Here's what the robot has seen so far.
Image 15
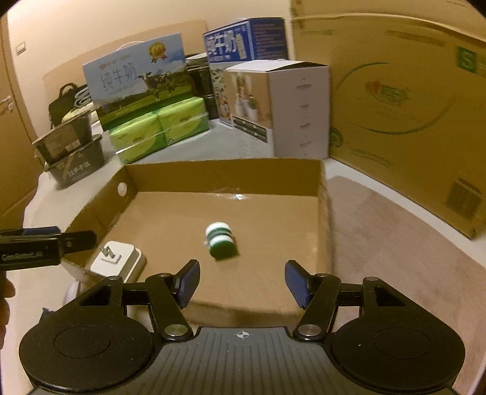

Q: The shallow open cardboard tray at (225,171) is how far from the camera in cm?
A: Somewhere near 33.4cm.
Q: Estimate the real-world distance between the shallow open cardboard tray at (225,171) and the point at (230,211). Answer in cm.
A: About 6.0cm.
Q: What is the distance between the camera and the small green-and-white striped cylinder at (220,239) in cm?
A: 25.4cm, roughly.
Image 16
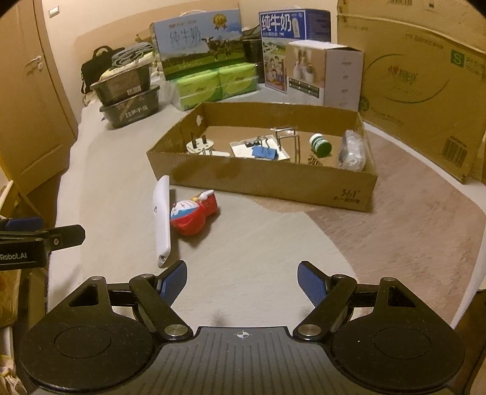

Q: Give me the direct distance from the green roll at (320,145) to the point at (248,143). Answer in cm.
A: About 13.8cm.
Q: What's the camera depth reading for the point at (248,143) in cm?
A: I'd say 42.5cm.
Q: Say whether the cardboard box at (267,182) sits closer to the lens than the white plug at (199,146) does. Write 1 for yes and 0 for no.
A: 1
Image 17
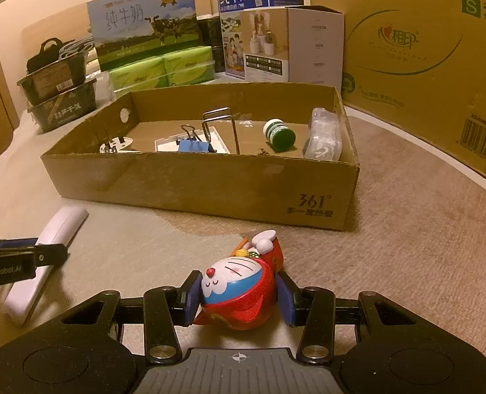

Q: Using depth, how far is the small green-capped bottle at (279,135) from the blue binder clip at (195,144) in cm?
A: I get 9.9cm.
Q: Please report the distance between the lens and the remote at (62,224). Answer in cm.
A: I'd say 21.5cm.
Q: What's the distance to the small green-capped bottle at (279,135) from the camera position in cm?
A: Roughly 29.8cm.
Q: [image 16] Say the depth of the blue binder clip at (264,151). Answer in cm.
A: Close to 37.2cm.
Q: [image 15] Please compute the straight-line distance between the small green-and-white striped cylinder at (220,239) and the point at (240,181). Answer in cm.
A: Somewhere around 11.7cm.
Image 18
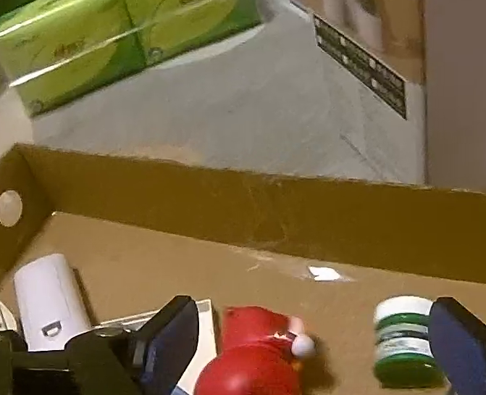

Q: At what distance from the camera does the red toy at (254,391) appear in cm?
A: 19.9cm from the camera.
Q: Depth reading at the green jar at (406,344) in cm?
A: Depth: 22.0cm.
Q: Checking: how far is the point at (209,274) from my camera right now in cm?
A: It's 31.2cm away.
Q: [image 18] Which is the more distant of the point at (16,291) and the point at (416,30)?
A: The point at (16,291) is deeper.
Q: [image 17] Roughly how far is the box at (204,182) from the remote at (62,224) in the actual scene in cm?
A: About 15.5cm.
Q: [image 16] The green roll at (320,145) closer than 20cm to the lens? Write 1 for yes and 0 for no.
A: 0
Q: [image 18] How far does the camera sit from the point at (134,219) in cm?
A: Somewhere near 34.9cm.
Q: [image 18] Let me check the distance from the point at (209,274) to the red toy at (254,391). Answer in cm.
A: Around 11.8cm, point to point.
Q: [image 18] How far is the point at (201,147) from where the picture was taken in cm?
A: That's 41.2cm.
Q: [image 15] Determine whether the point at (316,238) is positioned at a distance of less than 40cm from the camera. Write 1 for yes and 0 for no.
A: 1
